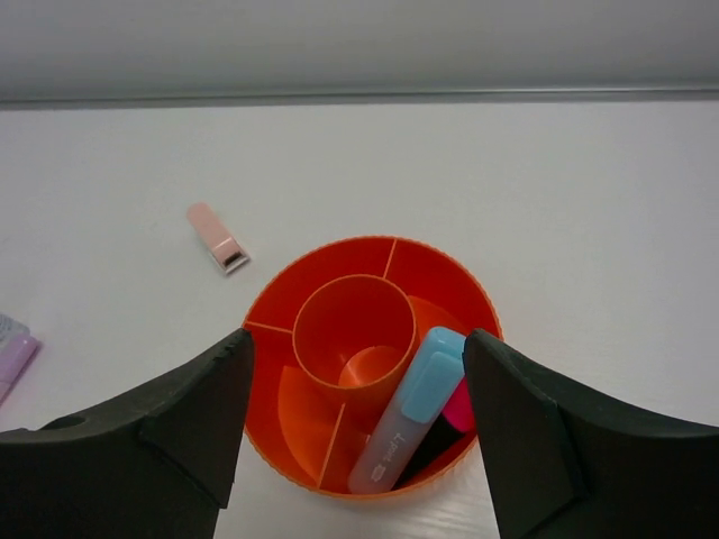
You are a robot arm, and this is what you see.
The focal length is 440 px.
> Give me the range from the camera to pixel (233, 40). Give it in cm.
Maybe 54.1cm.
> What is the depth value of the light blue tube at (410, 422)? Give it in cm.
Roughly 20.6cm from the viewpoint.
> What depth does the camera see pixel (288, 353) at? Give it in cm.
About 28.6cm.
> Distance of pixel (179, 471) from the lens? Give it in cm.
8.7cm, roughly.
> Checking: how far is pixel (537, 483) from my camera right now? Give it in cm.
Depth: 8.9cm.
> Of the two, pixel (571, 237) and pixel (437, 111), which one is farther back?
Pixel (437, 111) sits farther back.
> Report the depth value at pixel (447, 155). Give it in cm.
It's 43.2cm away.
> How much is the distance from pixel (537, 483) to the light blue tube at (410, 422)? Give it in cm.
Close to 12.1cm.
